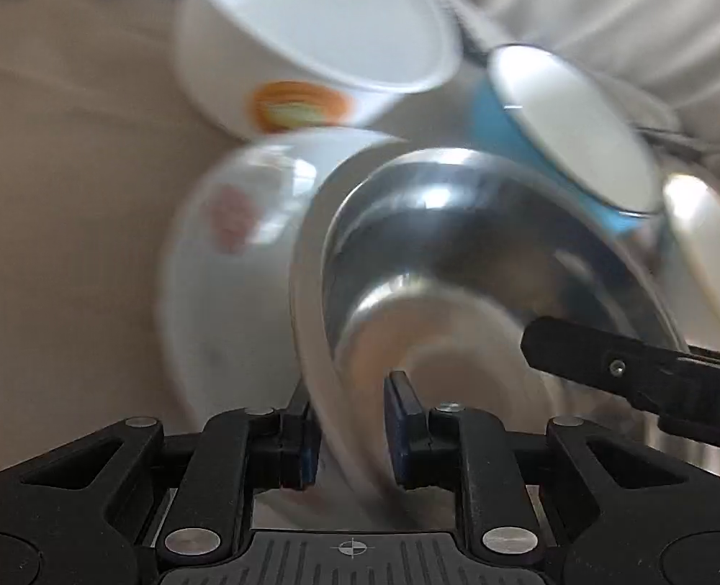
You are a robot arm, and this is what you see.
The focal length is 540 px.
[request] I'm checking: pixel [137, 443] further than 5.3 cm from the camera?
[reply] yes
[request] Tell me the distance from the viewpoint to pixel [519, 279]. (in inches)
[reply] about 8.0 in
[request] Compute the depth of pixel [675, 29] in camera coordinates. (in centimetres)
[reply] about 48.3 cm
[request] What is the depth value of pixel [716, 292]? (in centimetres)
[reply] about 36.7 cm
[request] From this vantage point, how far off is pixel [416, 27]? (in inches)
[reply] about 10.6 in
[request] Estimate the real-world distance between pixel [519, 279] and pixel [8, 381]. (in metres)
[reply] about 0.201 m
